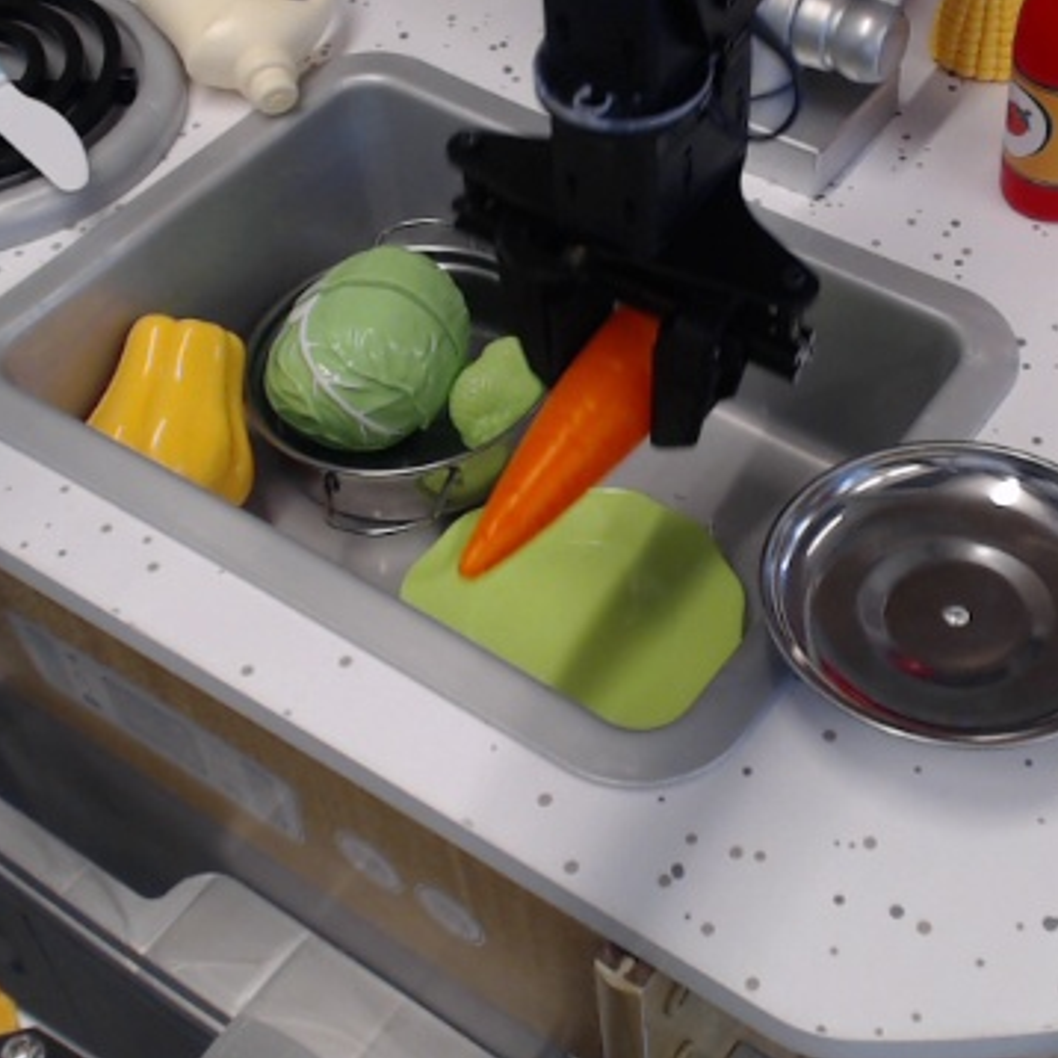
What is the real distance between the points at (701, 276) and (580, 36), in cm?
6.7
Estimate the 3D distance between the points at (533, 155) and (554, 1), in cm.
7.1
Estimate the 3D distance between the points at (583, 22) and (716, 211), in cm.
7.1
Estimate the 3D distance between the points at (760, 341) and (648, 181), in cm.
5.2
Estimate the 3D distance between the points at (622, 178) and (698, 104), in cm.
2.7
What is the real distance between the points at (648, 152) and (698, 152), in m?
0.025
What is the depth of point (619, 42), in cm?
37.8
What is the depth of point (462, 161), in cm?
44.3
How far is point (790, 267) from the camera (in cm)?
42.2
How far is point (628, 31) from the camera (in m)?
0.374
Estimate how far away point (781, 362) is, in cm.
43.3
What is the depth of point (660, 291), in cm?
44.0
